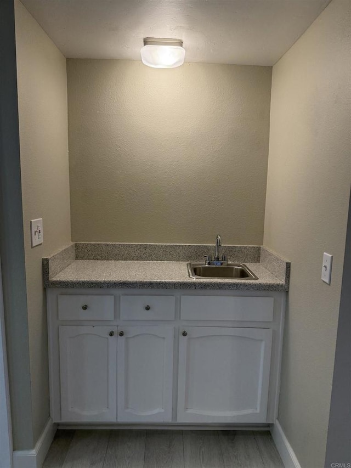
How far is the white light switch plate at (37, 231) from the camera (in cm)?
154.7
